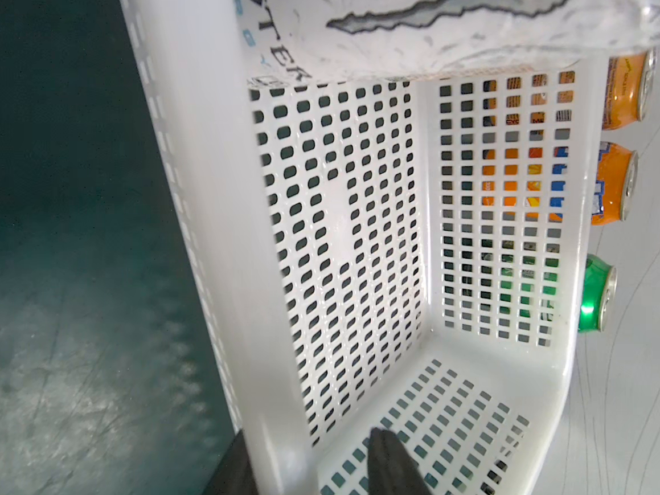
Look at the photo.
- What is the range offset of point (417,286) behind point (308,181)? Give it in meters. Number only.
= 0.102
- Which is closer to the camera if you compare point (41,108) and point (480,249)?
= point (41,108)
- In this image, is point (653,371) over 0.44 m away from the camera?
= Yep
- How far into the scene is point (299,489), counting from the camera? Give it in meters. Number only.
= 0.078
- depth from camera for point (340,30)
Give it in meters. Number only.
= 0.099
